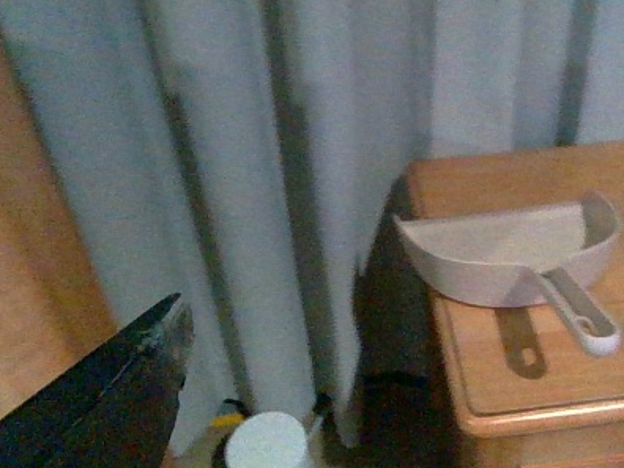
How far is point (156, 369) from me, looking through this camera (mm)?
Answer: 92 millimeters
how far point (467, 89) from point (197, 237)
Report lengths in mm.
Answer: 407 millimeters
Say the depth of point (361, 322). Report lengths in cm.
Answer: 91.5 centimeters
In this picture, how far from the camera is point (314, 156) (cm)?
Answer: 72.8 centimeters
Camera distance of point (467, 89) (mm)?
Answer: 736 millimeters
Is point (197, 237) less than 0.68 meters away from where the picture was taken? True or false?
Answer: False
